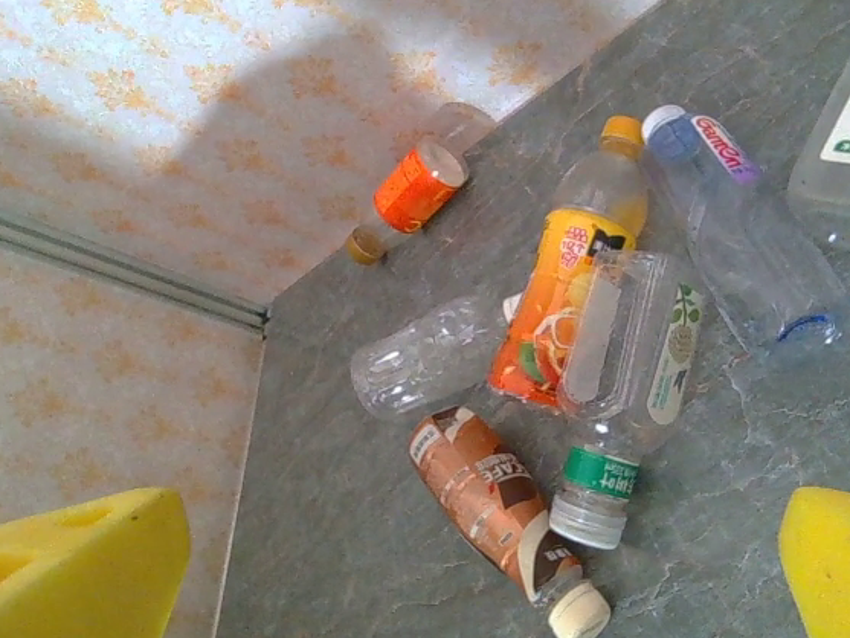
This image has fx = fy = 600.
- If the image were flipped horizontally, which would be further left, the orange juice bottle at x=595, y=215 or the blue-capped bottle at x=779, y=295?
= the blue-capped bottle
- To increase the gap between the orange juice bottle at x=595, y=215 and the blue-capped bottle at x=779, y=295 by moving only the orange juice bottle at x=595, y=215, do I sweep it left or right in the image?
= left
